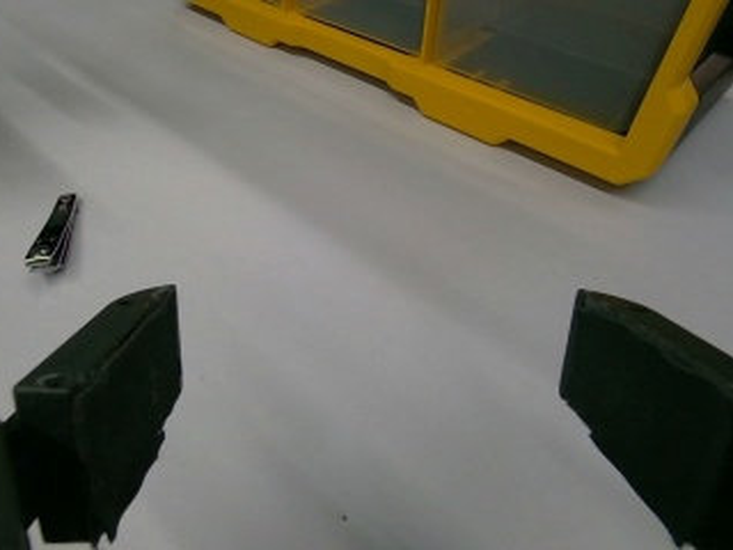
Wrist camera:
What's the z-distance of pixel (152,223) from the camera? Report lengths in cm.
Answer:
23.5 cm, roughly.
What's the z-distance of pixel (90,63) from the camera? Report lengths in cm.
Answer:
34.8 cm, roughly.
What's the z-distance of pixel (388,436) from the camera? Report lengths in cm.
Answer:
16.8 cm, roughly.
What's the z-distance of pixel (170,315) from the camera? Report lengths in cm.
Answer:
9.0 cm, roughly.
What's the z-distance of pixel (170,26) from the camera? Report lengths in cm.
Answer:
39.0 cm, roughly.
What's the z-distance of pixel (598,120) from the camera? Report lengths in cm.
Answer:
25.1 cm, roughly.
